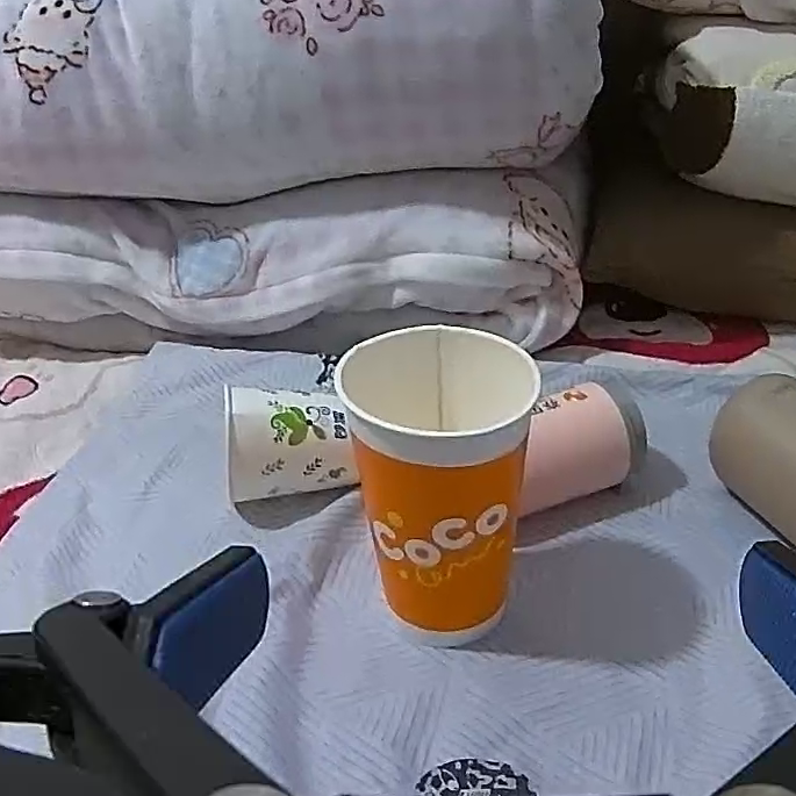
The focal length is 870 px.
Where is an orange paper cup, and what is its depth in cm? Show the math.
Pixel: (437, 402)
Endpoints: (363, 502), (523, 465)
Size in pixels = √((523 - 363)² + (502 - 465)²) = 164 px
Actual size ≈ 7.0 cm
Depth = focal length · actual size / size in pixels = 870 · 7.0 / 164 = 37.1 cm
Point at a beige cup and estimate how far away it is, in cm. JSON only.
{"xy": [791, 456], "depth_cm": 44.6}
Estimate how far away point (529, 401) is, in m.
0.345
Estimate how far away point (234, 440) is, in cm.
45.5
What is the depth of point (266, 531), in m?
0.474
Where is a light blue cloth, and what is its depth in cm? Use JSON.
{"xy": [624, 675], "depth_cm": 39.2}
